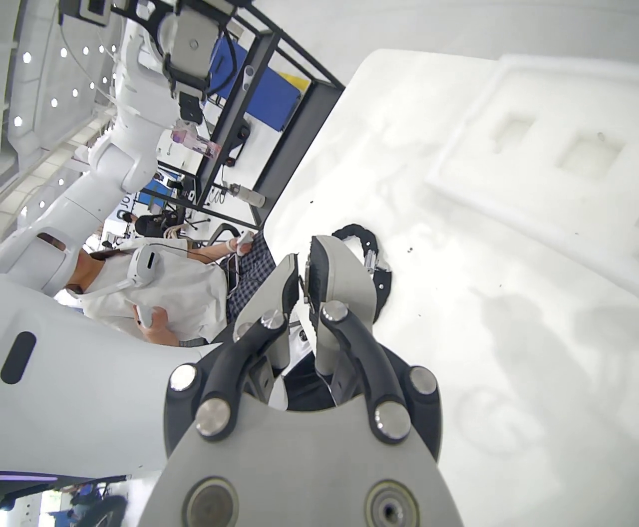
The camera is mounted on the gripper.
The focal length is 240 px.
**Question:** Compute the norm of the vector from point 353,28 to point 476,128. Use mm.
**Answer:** about 2147 mm

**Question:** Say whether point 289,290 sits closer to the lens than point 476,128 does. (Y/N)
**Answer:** Y

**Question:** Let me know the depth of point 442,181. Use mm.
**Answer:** about 340 mm

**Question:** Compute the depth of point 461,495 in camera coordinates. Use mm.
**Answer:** about 260 mm

